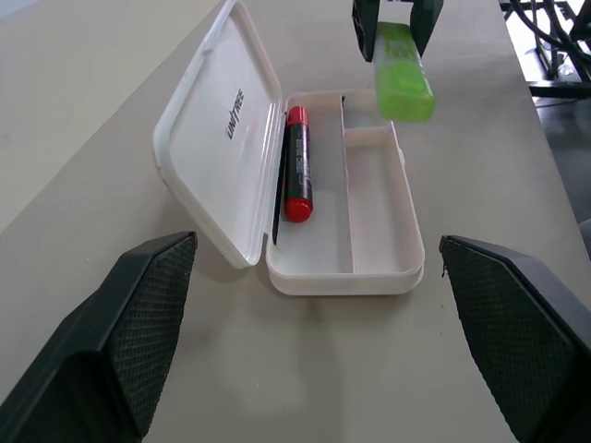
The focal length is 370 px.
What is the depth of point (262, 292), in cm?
19.5
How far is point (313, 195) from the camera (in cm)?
23.6
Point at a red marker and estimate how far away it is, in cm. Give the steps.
Position in the image: (296, 162)
Endpoints: (284, 164), (308, 164)
Apparent size = 308 - 284 = 24 px
True size ~ 1.5 cm
Depth = focal length * true size / apparent size = 370 * 1.5 / 24 = 23.1 cm
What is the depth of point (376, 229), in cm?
21.1
